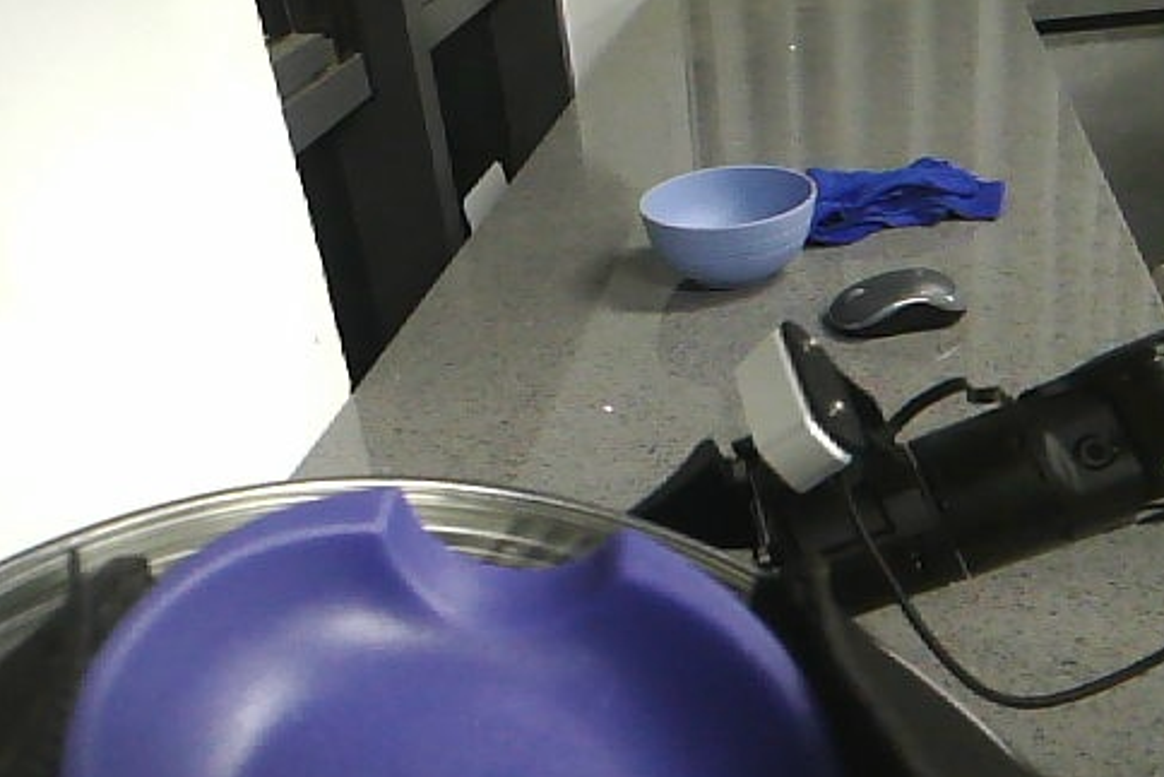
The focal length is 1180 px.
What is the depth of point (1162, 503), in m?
0.418
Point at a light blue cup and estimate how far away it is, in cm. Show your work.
Location: (744, 229)
Opposite edges: (645, 227), (809, 227)
Apparent size = 809 - 645 = 164 px
Real size ~ 12.9 cm
Distance = focal length * real size / apparent size = 1180 * 12.9 / 164 = 92.8 cm
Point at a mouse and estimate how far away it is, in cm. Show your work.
Location: (895, 301)
Opposite edges: (888, 273), (898, 333)
Apparent size = sqrt((898 - 888)**2 + (333 - 273)**2) = 61 px
Real size ~ 4.5 cm
Distance = focal length * real size / apparent size = 1180 * 4.5 / 61 = 87.0 cm
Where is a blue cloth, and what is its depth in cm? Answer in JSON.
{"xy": [931, 191], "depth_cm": 104.1}
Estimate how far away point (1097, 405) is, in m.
0.420
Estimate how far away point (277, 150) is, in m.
0.832
